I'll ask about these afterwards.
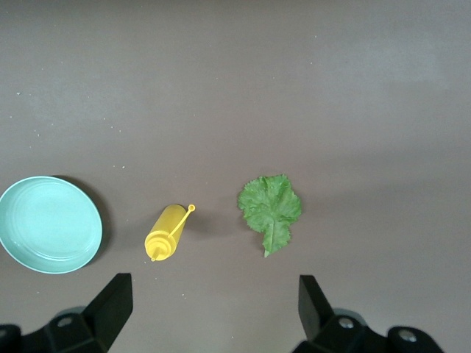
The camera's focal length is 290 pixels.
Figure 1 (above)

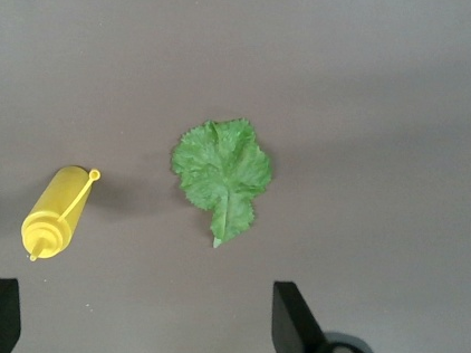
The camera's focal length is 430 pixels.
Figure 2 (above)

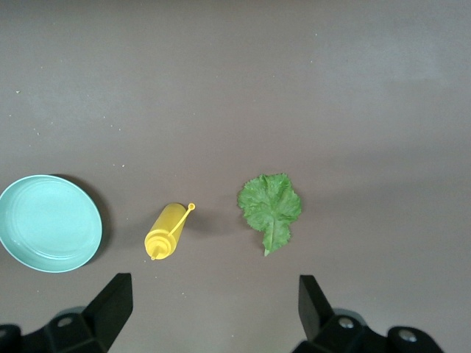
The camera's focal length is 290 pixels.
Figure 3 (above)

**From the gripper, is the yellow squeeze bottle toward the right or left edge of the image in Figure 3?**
left

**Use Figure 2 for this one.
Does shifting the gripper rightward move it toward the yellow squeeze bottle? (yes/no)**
No.

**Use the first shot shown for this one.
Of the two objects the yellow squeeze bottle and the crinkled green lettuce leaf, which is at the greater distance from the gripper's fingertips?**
crinkled green lettuce leaf

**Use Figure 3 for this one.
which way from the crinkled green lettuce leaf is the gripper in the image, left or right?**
left

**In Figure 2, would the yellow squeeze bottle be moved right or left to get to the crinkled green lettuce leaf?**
right

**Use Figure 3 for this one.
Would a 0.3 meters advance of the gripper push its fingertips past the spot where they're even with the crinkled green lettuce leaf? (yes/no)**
No.

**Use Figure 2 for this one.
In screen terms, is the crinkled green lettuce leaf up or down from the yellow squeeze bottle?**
up

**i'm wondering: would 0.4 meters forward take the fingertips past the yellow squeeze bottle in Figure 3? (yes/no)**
Yes.

